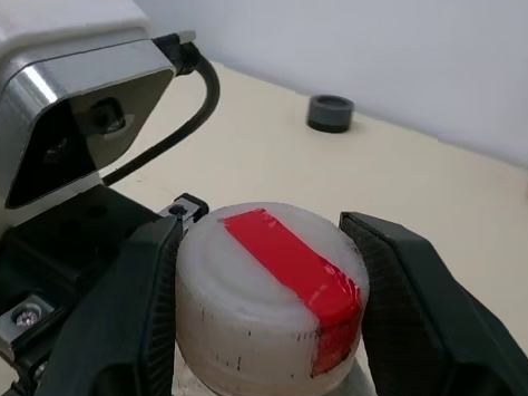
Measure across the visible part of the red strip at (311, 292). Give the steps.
Physical size ~ 3.1 cm
Edge pixels: (263, 209), (345, 351)
Size in pixels = sqrt((345 - 263)**2 + (351 - 209)**2) = 164 px
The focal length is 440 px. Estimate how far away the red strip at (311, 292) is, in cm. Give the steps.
Distance from the camera = focal length * physical size / size in pixels = 440 * 3.1 / 164 = 8.3 cm
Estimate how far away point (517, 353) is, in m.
0.063
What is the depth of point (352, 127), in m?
0.663
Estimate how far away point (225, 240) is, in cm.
8.9
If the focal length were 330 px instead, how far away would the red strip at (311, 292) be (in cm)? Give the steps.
Distance from the camera = focal length * physical size / size in pixels = 330 * 3.1 / 164 = 6.2 cm
